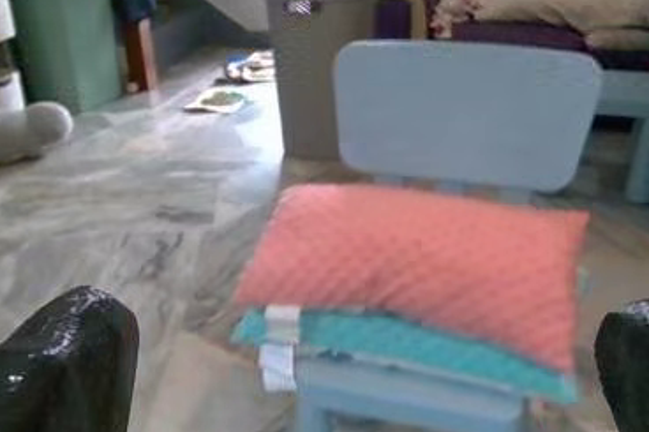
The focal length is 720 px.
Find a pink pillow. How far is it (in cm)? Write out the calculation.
Location: (484, 270)
Edges: (257, 250), (575, 292)
Apparent size = √((575 - 257)² + (292 - 250)²) = 321 px
True size ≈ 39.2 cm
Distance from the camera = focal length · true size / apparent size = 720 · 39.2 / 321 = 87.9 cm
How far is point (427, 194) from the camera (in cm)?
96.1
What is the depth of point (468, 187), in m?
1.015
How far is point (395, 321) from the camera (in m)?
0.884
